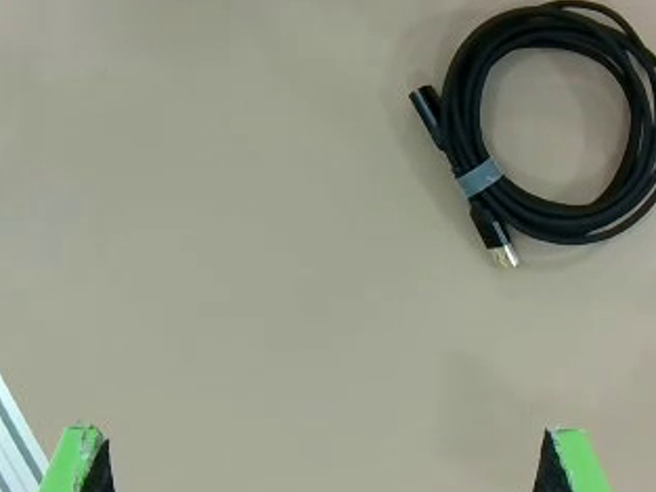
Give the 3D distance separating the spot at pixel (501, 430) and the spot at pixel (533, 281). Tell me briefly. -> Looks like 7.8 centimetres.
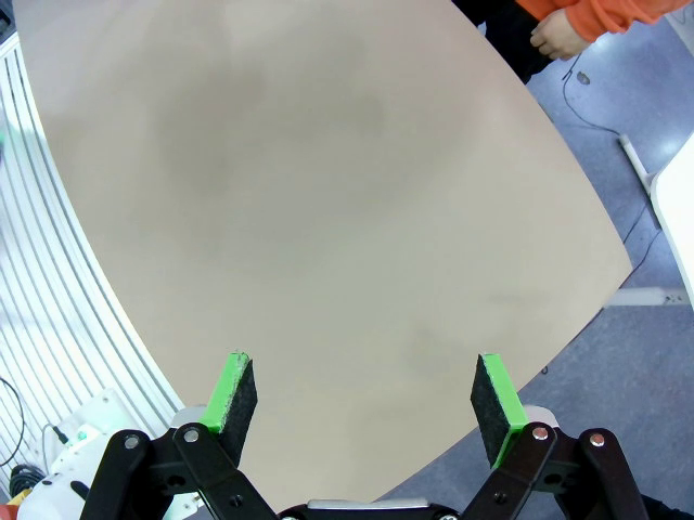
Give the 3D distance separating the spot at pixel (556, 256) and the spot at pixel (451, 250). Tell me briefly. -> Looks like 15.3 centimetres.
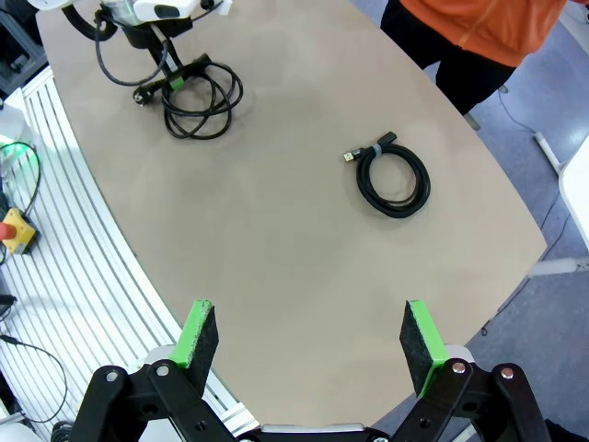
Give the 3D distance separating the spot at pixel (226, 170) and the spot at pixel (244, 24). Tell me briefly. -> Looks like 30.9 centimetres.
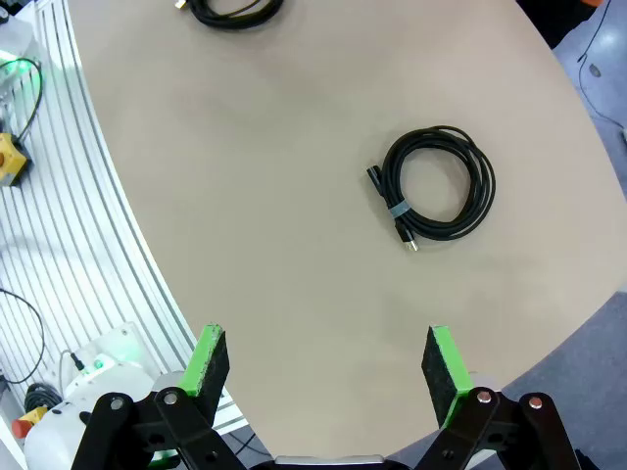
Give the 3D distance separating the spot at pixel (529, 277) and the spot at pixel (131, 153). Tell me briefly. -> Looks like 49.9 centimetres.
